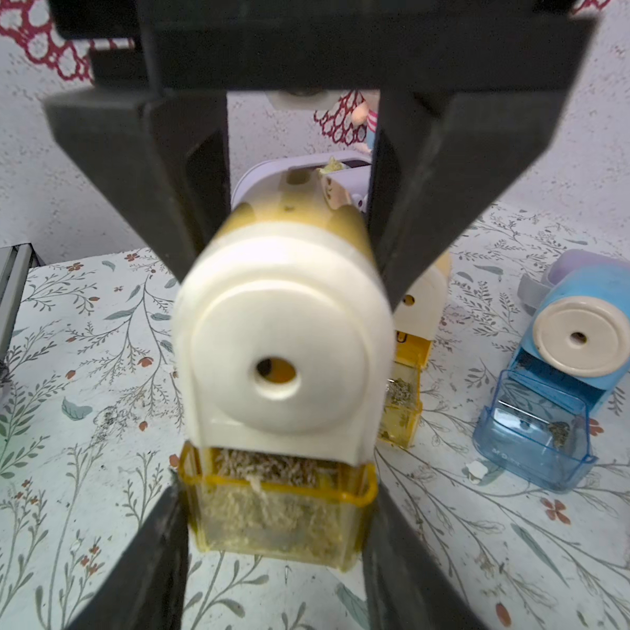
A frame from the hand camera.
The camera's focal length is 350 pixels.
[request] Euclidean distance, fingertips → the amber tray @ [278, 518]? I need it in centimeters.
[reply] It measures 0.5 centimeters.
